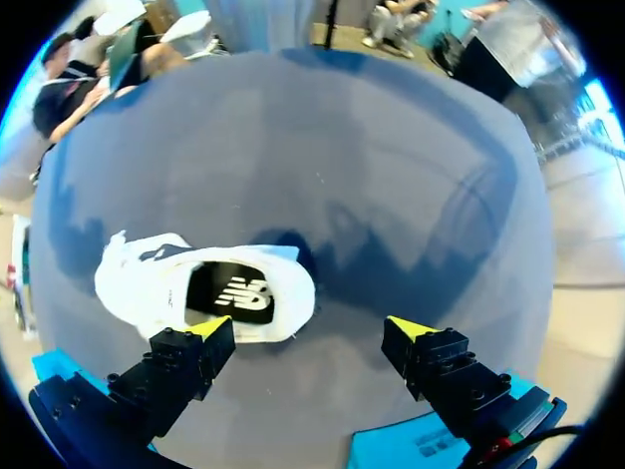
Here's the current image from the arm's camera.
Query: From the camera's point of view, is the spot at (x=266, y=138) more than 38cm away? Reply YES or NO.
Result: NO
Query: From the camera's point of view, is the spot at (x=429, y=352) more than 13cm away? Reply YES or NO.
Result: NO
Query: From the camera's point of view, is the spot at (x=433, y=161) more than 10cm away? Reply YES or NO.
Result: YES
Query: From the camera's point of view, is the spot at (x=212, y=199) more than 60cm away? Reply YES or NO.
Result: NO
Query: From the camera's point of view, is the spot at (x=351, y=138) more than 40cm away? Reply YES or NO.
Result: NO
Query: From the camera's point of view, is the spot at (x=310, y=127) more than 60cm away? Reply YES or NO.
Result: NO
